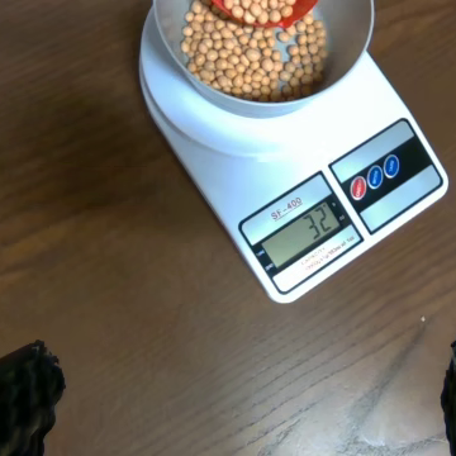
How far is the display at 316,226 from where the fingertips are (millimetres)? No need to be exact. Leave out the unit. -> 185
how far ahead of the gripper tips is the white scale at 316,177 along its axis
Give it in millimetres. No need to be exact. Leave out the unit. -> 189
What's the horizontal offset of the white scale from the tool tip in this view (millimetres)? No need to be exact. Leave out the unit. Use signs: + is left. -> -40
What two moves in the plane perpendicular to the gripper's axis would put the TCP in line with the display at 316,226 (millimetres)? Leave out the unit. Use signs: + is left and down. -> (-40, 46)
